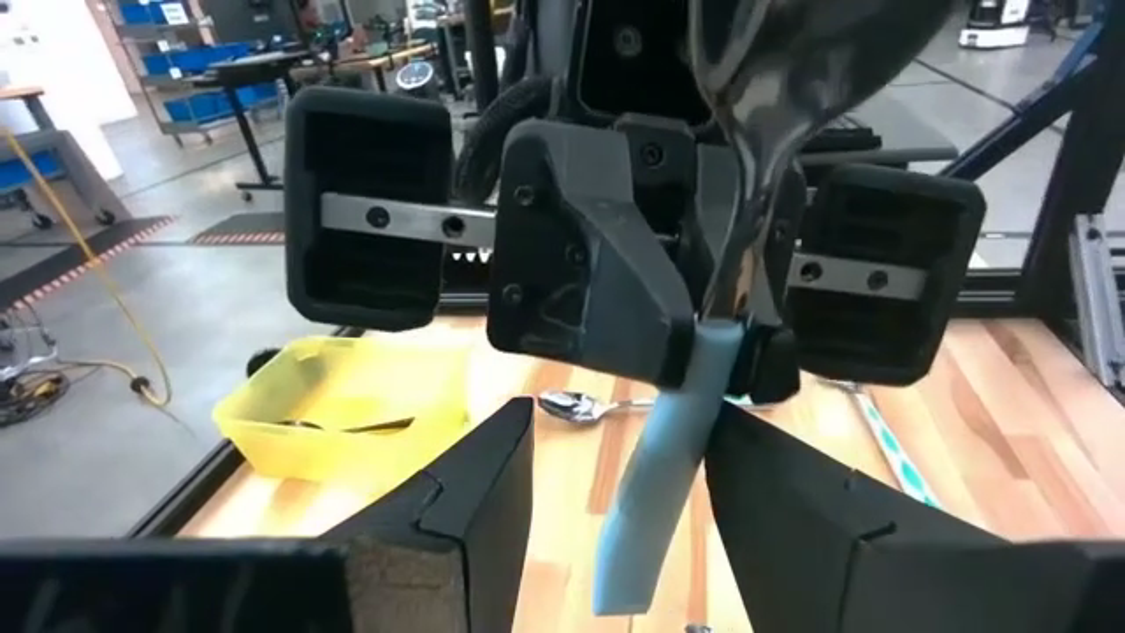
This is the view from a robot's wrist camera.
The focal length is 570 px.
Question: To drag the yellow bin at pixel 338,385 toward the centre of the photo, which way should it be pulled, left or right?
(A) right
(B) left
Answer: (A) right

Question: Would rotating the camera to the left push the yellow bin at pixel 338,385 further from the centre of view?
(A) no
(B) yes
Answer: (A) no

